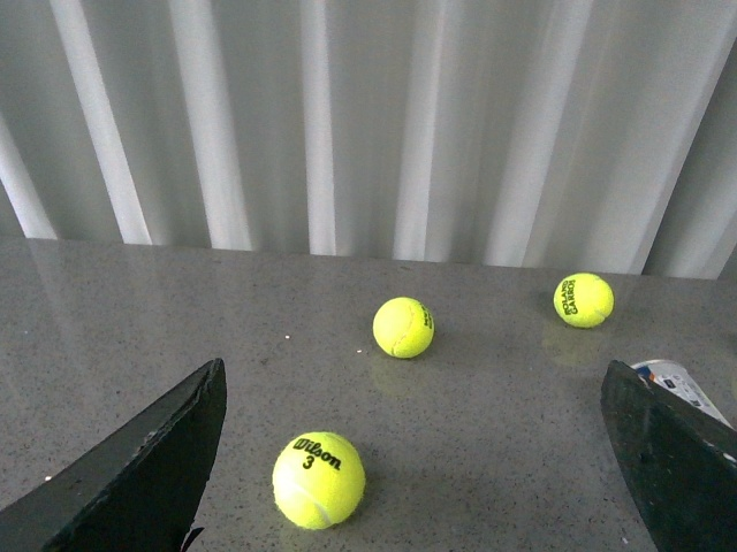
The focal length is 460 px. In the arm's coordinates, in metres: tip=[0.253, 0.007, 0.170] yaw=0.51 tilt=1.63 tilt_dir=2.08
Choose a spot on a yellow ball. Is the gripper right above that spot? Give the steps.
Yellow ball: pixel (318, 477)
Going straight down, the gripper lands: below the picture
Gap right in the picture ~ -0.038 m
Gap up in the picture ~ 0.147 m
Picture right, in the arm's axes = (cos(yaw), sin(yaw)) = (cos(0.51), sin(0.51)) = (0.873, 0.488)
Picture up, in the arm's axes = (-sin(yaw), cos(yaw)) = (-0.488, 0.873)
Move = gap right * picture right + gap up * picture up = -0.038 * (0.873, 0.488) + 0.147 * (-0.488, 0.873) = (-0.105, 0.110) m
Goal = tip + move = (0.253, 0.007) + (-0.105, 0.110) = (0.148, 0.117) m
Length of the move = sqrt((-0.105)**2 + 0.110**2) = 0.152 m
Lined up (within 0.02 m)? 0.152 >= 0.02, so no
